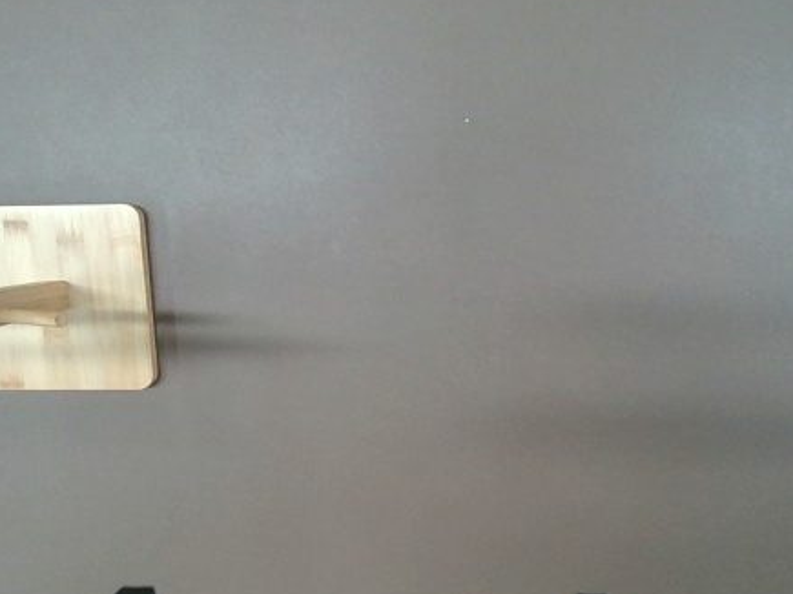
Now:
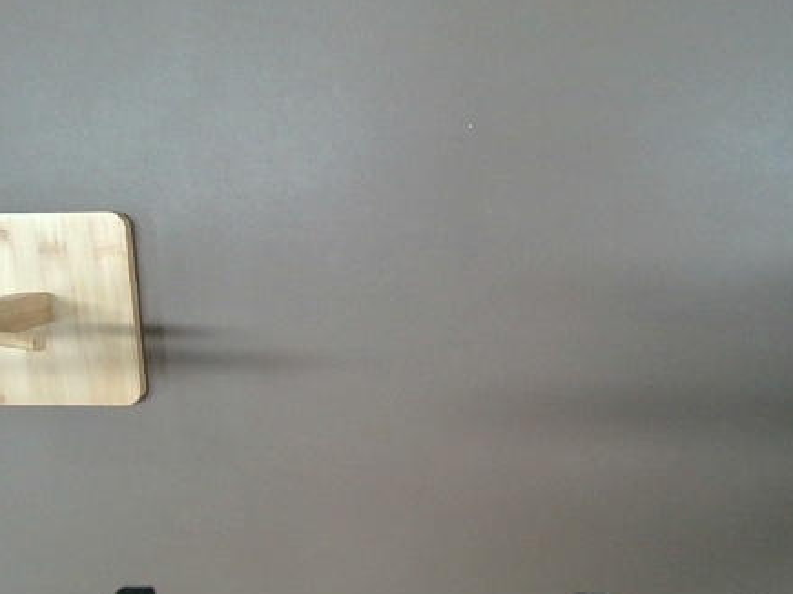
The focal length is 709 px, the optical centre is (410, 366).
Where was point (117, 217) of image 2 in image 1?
[132, 209]
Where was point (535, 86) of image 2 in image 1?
[528, 83]
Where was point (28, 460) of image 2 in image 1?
[43, 444]
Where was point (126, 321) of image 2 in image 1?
[139, 308]
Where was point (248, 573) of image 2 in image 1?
[255, 553]
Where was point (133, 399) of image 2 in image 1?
[146, 384]
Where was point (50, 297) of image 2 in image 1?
[67, 286]
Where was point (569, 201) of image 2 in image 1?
[561, 191]
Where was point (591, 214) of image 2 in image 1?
[582, 204]
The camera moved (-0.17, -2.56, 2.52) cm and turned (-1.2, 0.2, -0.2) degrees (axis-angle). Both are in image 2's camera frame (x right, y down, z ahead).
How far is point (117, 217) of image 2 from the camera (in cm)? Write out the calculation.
In image 1: (132, 209)
Lens distortion: small
With the camera's turn undone = (132, 209) rotated by (1.2, -0.2, 0.2) degrees = (128, 192)
Parallax in y = 192 - 217 = -25 px
Pixels from centre = 192 - 366 = -174 px
Depth = (focal length · move down - pixels from centre · move ahead) / parallax = (709 · (-2.56) - (-174) · 2.52) / (-25) = (-1815.04 - (-438.48)) / (-25) = -1376.56 / (-25) = 55.1 cm
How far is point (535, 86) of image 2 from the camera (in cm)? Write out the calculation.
In image 1: (528, 83)
Lens distortion: small
With the camera's turn undone = (528, 83) rotated by (1.2, -0.2, 0.2) degrees = (527, 66)
Parallax in y = 66 - 86 = -20 px
Pixels from centre = 66 - 366 = -300 px
Depth = (focal length · move down - pixels from centre · move ahead) / parallax = (709 · (-2.56) - (-300) · 2.52) / (-20) = (-1815.04 - (-756)) / (-20) = -1059.04 / (-20) = 53.0 cm
